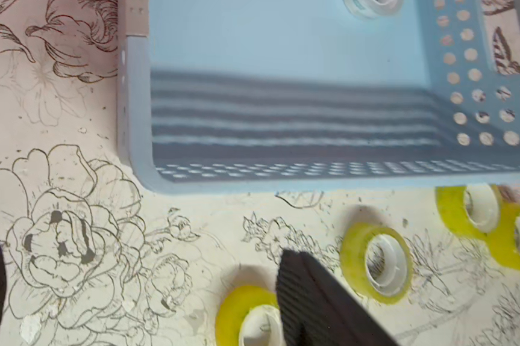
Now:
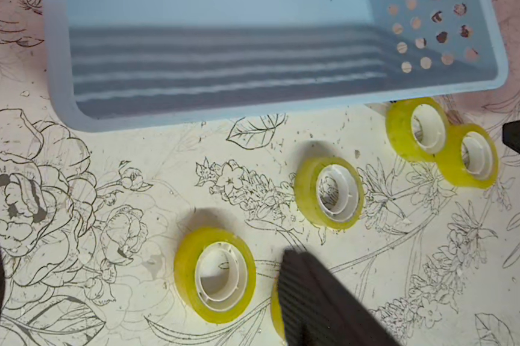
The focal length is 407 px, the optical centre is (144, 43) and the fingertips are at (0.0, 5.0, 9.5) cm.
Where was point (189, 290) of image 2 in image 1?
out of view
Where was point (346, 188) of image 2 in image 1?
[393, 259]
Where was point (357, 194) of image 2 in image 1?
[405, 268]
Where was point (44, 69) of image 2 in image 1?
[104, 107]
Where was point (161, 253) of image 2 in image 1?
[203, 307]
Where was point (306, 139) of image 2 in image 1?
[354, 203]
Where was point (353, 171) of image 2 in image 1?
[403, 242]
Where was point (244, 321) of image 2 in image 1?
out of view
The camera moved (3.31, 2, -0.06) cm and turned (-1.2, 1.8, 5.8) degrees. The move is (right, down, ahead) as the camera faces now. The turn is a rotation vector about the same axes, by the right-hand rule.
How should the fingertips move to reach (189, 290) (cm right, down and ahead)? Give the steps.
Match in image 1: out of view, so can't triangulate
Depth by eye ≈ 23.9 cm
Right of the camera ≈ 2.7 cm
Down from the camera ≈ 13.7 cm
From the fingertips = (right, down, depth) − fingertips = (2.7, 13.7, 23.9) − (0.0, 5.0, 9.5) = (2.7, 8.7, 14.4) cm
Would the fingertips close on that exact spot? no
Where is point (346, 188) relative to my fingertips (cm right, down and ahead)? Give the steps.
Match in image 1: (393, 259)
Lens distortion: small
With the camera's turn undone = (393, 259) rotated by (1.2, -1.8, -5.8) degrees = (393, 219)
Shift in x = 393 − 346 = 47 px
Pixels from centre = 393 − 144 = 249 px
Depth = (focal length × move right − pixels from centre × move ahead) ÷ shift = (407 × 3.31 − 249 × (-0.06)) ÷ 47 = (1347.17 − (-14.94)) ÷ 47 = 1362.11 ÷ 47 = 29.0 cm
Right of the camera ≈ 14.4 cm
Down from the camera ≈ 9.7 cm
From the fingertips = (right, down, depth) − fingertips = (14.4, 9.7, 29.0) − (0.0, 5.0, 9.5) = (14.4, 4.7, 19.5) cm
Would the fingertips close on that exact spot? no
